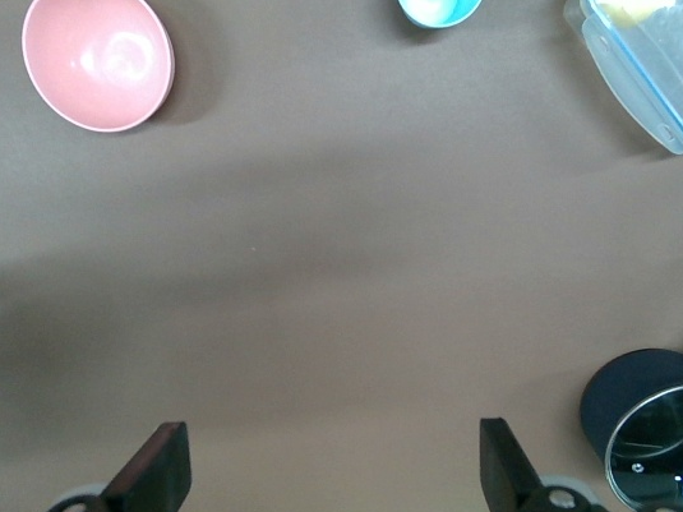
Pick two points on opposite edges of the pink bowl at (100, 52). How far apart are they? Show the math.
True span ~ 13.1 cm
Edge pixels: (46, 103), (146, 3)
Apparent span = sqrt((146 - 46)**2 + (103 - 3)**2) = 141 px
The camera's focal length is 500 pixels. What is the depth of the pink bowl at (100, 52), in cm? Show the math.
Depth = focal length * true span / apparent span = 500 * 13.1 / 141 = 46.5 cm
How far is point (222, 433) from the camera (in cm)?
61.8
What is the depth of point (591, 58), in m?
0.49
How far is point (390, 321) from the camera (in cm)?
57.1
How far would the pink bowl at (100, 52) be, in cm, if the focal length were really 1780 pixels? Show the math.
Depth = focal length * true span / apparent span = 1780 * 13.1 / 141 = 165.4 cm
